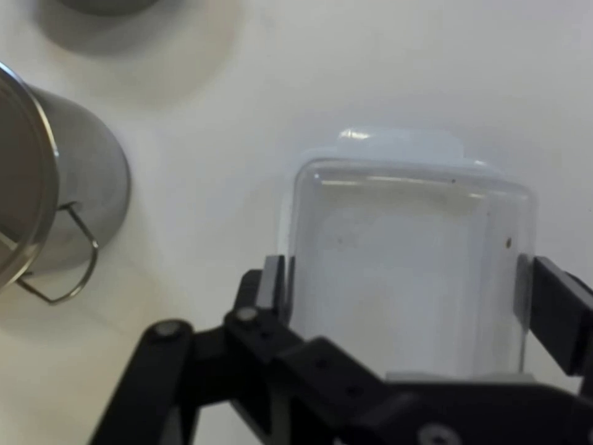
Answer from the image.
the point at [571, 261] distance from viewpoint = 22 centimetres
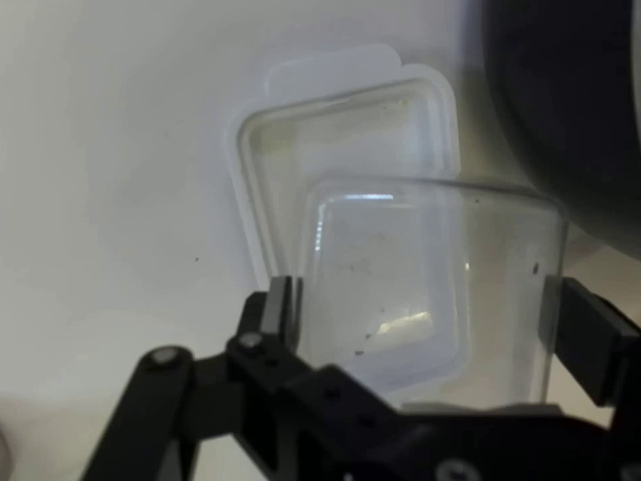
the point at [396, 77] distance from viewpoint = 23 centimetres
